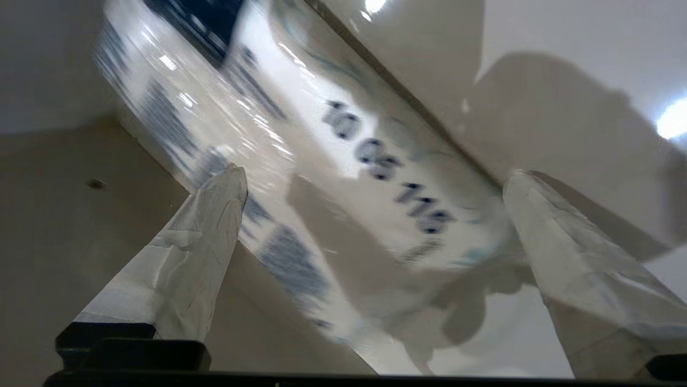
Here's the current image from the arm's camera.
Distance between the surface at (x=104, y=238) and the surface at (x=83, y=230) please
roughly 1.0 centimetres
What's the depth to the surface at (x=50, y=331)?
roughly 14.3 centimetres
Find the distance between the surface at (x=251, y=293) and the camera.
roughly 21.2 centimetres
